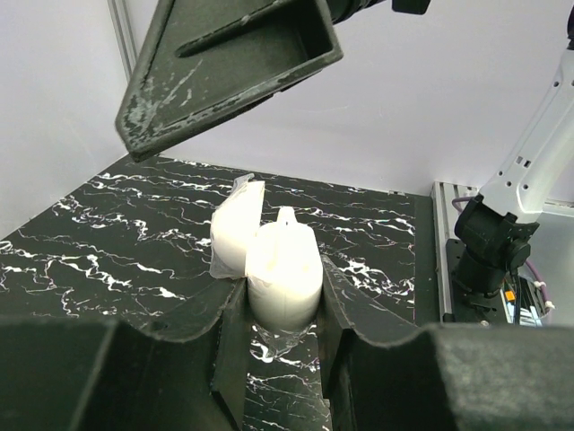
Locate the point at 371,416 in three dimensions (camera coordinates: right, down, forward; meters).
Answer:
(0.015, 0.037, 0.064)

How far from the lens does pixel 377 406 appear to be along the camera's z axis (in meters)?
0.060

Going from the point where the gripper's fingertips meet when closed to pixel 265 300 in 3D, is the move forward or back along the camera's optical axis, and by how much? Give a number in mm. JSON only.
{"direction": "back", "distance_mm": 46}

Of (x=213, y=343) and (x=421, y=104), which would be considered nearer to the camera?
(x=213, y=343)

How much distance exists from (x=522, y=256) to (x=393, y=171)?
1.292 ft

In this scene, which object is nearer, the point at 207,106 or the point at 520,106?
the point at 207,106

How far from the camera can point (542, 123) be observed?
386 millimetres

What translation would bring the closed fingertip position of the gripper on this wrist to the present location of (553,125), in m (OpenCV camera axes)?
(0.291, -0.121, 0.227)

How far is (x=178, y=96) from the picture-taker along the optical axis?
118 mm

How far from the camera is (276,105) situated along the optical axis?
788mm

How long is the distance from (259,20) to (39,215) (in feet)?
2.387

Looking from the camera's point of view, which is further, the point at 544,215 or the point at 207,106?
the point at 544,215

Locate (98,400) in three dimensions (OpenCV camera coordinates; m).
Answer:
(-0.020, 0.019, 0.037)

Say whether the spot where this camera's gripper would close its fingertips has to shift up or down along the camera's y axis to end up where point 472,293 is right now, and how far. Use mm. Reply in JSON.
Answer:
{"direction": "down", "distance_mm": 90}

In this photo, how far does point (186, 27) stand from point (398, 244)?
22.21 inches

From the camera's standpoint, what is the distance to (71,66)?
685 mm

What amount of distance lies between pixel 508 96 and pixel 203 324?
77.8 cm

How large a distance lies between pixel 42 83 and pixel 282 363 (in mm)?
649

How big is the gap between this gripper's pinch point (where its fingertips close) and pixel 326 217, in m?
0.534

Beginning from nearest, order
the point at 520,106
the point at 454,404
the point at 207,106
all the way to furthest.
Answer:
1. the point at 454,404
2. the point at 207,106
3. the point at 520,106

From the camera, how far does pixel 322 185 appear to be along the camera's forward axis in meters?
0.772

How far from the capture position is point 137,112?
11.4cm

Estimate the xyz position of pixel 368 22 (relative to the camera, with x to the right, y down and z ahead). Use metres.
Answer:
(0.150, -0.367, 0.651)

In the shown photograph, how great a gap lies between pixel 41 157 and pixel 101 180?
0.133 metres

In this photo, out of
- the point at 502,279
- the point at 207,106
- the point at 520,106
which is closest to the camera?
the point at 207,106

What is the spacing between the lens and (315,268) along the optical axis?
10.9 centimetres

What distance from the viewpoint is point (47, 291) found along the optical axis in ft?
1.703
